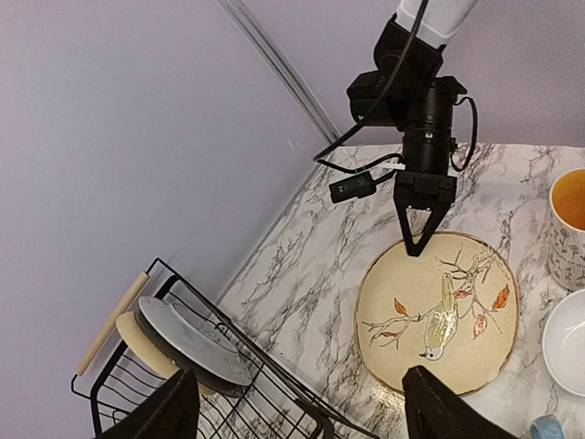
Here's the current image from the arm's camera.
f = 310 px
1. Would you need to add to the pale yellow plate at (437, 310)'s x-coordinate to reach the centre's x?
No
2. If the pale yellow plate at (437, 310) swapped spots with whatever lies at the centre of the frame, would the centre item head left or right?
Right
